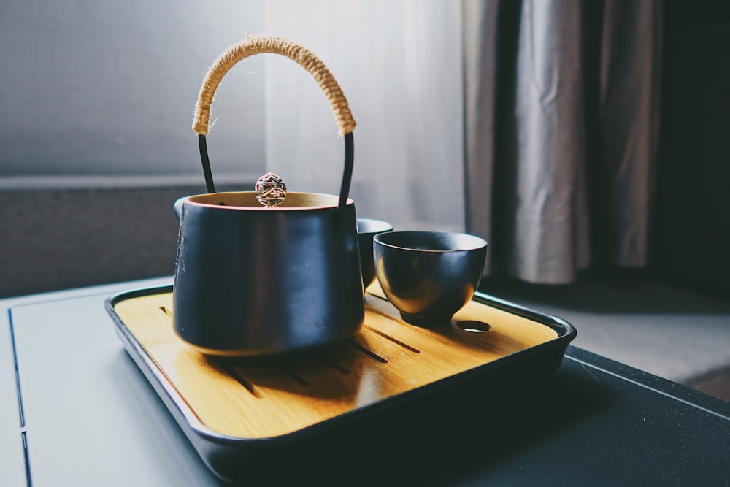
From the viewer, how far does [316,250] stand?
1.07ft

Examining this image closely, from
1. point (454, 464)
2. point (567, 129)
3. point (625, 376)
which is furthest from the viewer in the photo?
point (567, 129)

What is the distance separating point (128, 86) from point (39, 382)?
2.48ft

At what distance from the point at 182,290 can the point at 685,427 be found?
0.36 metres

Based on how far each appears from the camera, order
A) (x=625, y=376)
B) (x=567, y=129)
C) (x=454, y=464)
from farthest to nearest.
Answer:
(x=567, y=129) > (x=625, y=376) > (x=454, y=464)

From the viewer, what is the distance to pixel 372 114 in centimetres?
95

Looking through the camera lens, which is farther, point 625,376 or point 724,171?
point 724,171

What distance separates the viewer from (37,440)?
0.32 m

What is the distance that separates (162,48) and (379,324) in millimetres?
855

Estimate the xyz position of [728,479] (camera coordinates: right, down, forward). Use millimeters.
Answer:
(208, 135, 285)

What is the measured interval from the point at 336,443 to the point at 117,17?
0.99 meters

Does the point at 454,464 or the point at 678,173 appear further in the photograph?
the point at 678,173

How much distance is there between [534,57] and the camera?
0.89m

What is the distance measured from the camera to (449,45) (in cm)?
92

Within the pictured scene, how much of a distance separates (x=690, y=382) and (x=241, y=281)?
61 cm

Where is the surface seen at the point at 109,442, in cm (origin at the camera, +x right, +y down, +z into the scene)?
(-16, 13, 32)

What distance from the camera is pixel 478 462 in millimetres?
297

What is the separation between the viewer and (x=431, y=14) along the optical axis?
0.92 meters

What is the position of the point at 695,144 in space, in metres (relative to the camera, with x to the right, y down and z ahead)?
(0.65, -0.20, 0.98)

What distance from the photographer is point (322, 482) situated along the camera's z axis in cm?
28

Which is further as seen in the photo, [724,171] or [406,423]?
[724,171]

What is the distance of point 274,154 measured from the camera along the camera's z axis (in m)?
0.94

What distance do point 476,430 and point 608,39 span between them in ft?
2.95
